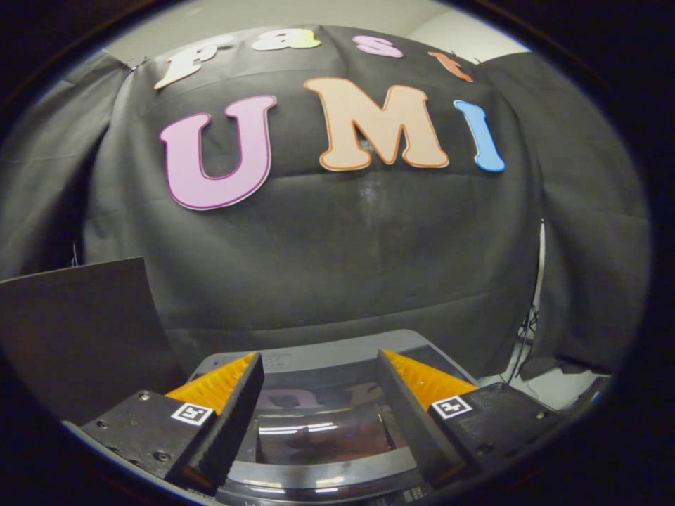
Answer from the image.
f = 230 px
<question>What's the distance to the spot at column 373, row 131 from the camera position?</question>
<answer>~43.6 centimeters.</answer>
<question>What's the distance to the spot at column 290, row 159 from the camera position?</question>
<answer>~41.3 centimeters.</answer>
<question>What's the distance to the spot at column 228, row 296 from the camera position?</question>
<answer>~41.3 centimeters.</answer>
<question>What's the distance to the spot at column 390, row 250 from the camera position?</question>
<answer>~47.1 centimeters.</answer>
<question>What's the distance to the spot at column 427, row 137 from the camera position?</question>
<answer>~46.6 centimeters.</answer>
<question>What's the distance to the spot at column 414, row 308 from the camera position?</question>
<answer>~49.8 centimeters.</answer>
